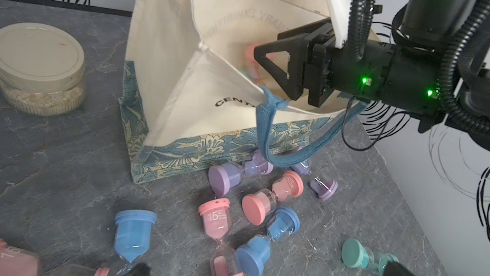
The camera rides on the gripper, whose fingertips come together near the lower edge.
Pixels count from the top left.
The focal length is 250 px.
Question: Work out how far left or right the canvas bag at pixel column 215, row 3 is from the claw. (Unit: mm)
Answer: left 61 mm

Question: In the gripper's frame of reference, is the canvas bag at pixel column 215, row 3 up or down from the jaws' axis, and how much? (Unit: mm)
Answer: up 79 mm

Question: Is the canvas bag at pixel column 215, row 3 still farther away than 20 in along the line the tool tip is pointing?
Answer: no

